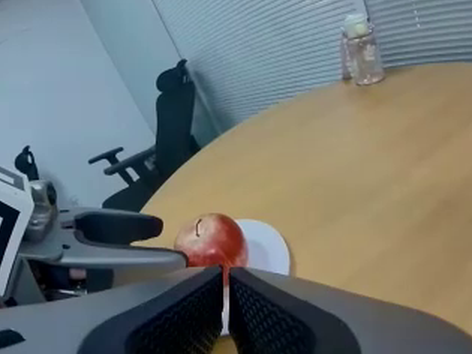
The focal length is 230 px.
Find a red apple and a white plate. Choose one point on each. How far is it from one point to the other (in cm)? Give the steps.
Red apple: pixel (213, 239), depth ≈ 20.7 cm
White plate: pixel (270, 252), depth ≈ 23.9 cm
Offset across the image ≈ 6.8 cm
Depth offset = 23.9 − 20.7 = 3.2 cm
Distance = √(offset across the image² + depth offset²) = √(6.8² + 3.2²) = 7.5 cm
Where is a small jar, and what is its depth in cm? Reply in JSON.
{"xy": [360, 45], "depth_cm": 50.1}
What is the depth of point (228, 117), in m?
1.445
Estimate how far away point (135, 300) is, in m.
0.069
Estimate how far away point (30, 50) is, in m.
1.657
